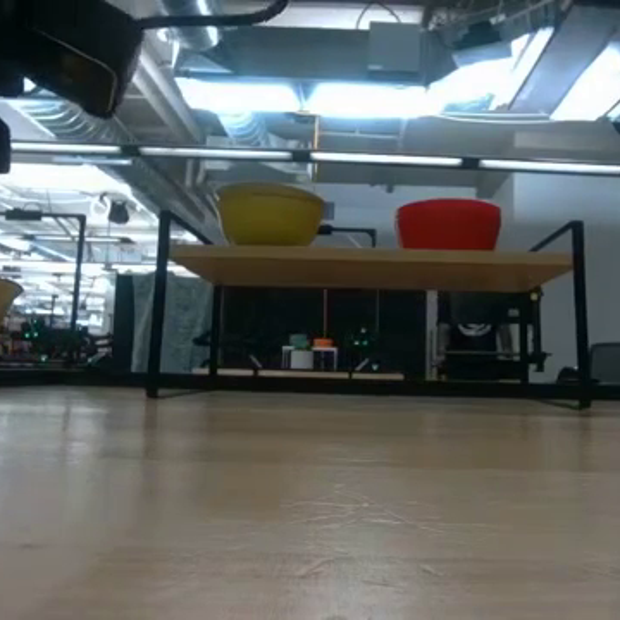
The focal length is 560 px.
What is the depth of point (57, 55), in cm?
26.1
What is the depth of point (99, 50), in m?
0.255
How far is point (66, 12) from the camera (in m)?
0.250
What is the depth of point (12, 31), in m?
0.252
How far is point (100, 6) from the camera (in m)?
0.259
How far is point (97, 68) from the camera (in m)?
0.263
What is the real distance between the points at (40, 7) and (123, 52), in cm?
3.5
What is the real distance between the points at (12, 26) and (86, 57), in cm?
3.1
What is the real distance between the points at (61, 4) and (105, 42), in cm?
2.2
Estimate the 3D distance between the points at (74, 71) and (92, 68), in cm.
1.2
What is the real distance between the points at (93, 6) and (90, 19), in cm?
0.8
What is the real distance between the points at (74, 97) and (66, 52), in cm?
3.4
